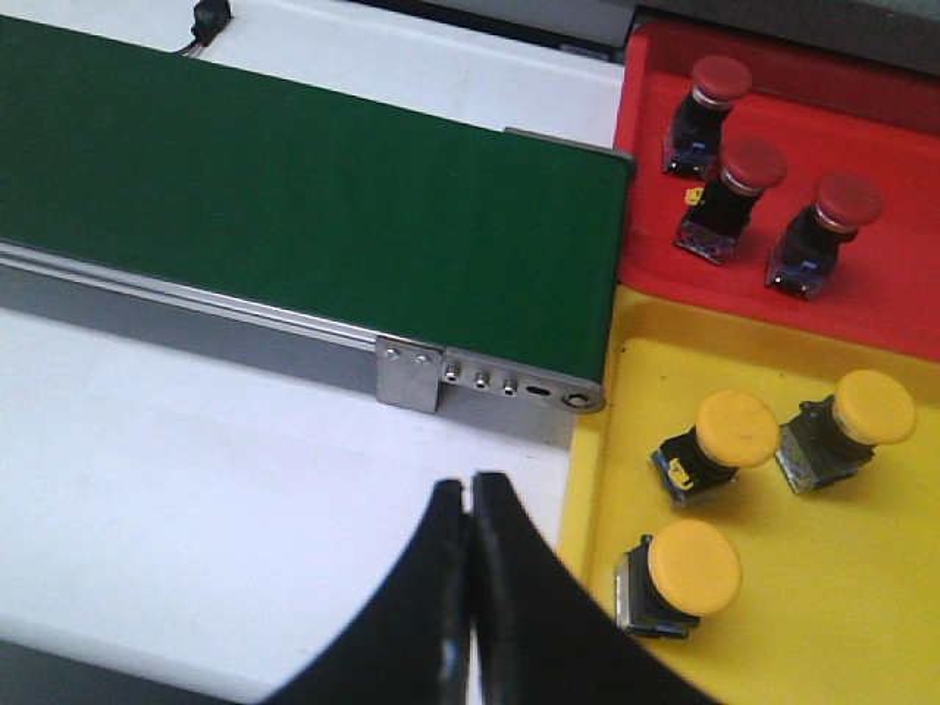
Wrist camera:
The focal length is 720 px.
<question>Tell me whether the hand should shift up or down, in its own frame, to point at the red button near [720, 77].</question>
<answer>up</answer>
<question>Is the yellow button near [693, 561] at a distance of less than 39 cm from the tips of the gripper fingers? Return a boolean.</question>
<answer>true</answer>
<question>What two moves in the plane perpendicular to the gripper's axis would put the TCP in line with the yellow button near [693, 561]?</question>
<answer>8.8 cm to the right and 11.8 cm down</answer>
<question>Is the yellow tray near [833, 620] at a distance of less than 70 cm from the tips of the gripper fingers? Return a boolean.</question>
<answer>true</answer>
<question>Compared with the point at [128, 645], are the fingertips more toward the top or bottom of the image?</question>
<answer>top</answer>
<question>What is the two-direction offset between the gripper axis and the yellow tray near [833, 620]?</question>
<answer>17.7 cm to the right and 18.7 cm down</answer>
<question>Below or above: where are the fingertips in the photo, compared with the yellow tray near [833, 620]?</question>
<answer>above</answer>
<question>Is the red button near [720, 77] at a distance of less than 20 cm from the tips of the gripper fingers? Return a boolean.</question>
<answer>false</answer>
